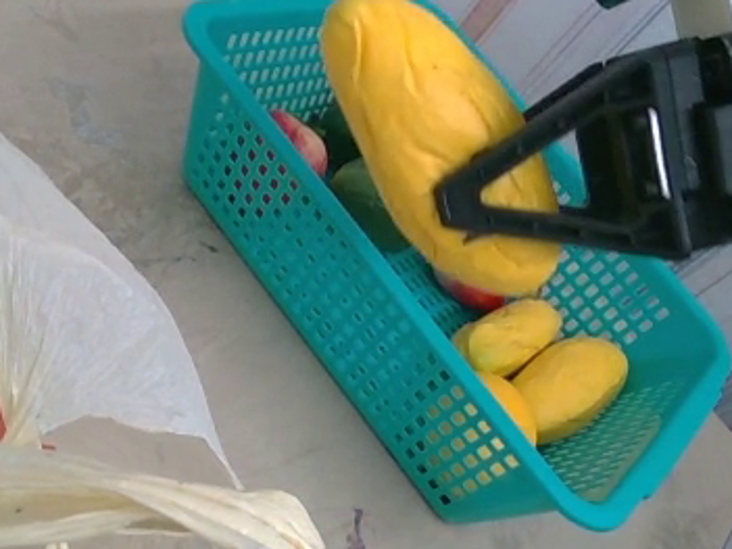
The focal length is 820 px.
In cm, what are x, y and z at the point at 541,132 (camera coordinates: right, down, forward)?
(5.6, -4.6, 27.0)

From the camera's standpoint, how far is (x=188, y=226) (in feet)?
1.618

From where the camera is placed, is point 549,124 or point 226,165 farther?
point 226,165

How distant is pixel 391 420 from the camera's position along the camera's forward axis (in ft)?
1.465

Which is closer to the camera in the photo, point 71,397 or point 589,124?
point 71,397

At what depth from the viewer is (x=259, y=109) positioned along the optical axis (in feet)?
1.378

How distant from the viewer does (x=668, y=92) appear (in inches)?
9.97

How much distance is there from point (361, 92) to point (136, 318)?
10.7cm

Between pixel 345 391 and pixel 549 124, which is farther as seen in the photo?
pixel 345 391

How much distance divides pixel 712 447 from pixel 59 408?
0.585 meters

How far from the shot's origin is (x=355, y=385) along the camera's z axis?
0.459 m

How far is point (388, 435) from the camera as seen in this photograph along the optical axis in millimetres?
455

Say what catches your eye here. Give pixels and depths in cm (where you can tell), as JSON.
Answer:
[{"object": "teal basket", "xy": [347, 322], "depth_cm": 44.0}, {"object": "twisted bag handle", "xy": [13, 506]}]

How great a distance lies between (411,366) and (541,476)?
0.084 metres

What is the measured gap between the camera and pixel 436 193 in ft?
0.907

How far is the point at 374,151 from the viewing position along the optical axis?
0.922 ft

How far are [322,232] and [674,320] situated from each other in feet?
0.928

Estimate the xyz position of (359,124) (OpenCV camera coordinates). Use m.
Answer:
(-0.002, -0.051, 0.279)
